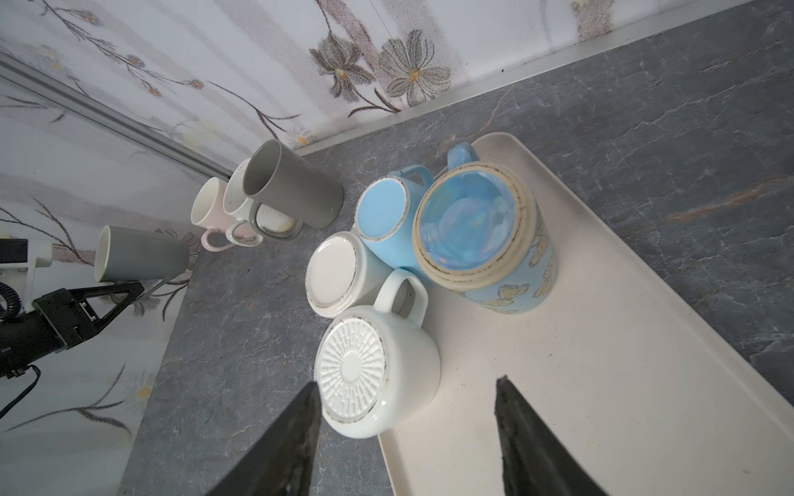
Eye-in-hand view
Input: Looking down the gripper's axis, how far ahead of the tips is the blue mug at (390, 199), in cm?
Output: 16.3 cm along the approach axis.
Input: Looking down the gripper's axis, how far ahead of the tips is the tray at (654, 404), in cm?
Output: 6.0 cm along the approach axis.
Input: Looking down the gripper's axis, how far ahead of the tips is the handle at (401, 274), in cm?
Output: 14.6 cm along the approach axis.
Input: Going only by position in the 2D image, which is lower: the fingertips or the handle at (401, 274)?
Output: In the 2D image, the fingertips appear lower than the handle at (401, 274).
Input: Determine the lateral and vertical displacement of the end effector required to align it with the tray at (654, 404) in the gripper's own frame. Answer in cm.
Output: Move 16.7 cm right and 8.6 cm down.
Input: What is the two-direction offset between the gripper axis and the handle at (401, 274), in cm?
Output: You'd move 0.3 cm left and 4.7 cm down.
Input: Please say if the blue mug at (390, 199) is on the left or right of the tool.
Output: Pretty sure it's left.
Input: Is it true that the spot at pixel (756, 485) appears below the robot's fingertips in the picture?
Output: Yes.
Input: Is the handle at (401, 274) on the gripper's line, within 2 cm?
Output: no
